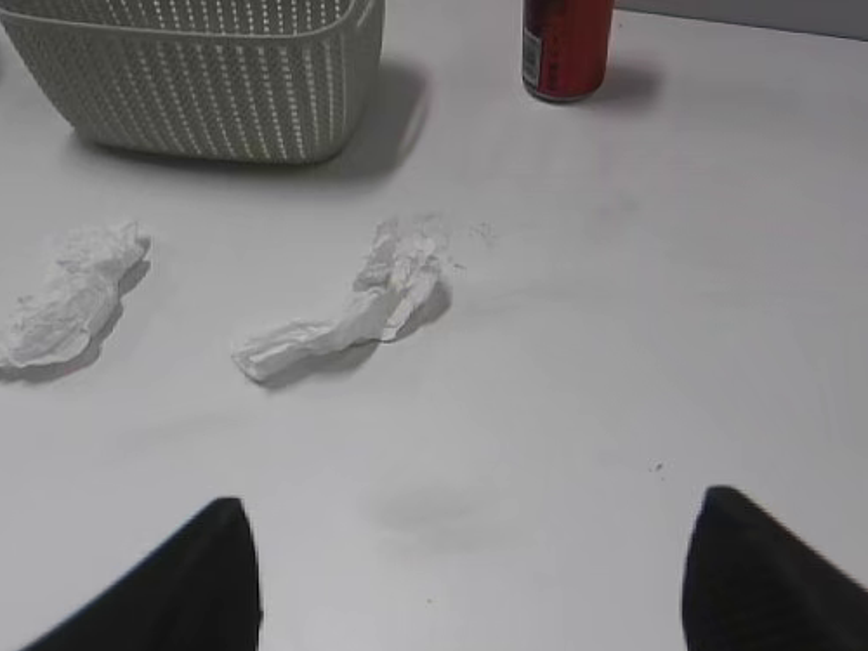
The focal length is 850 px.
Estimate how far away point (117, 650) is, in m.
0.081
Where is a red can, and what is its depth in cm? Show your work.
Pixel: (568, 33)
Opposite edges: (523, 51), (606, 51)
Span in pixels = 606 - 523 = 83 px
True span: about 5.3 cm
Depth = focal length * true span / span in pixels = 850 * 5.3 / 83 = 54.3 cm
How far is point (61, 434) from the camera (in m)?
0.396
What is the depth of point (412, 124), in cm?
55.2
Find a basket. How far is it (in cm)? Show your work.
Pixel: (209, 78)
Opposite edges: (37, 81), (374, 81)
Span in pixels = 374 - 37 = 337 px
True span: about 19.1 cm
Depth = focal length * true span / span in pixels = 850 * 19.1 / 337 = 48.2 cm
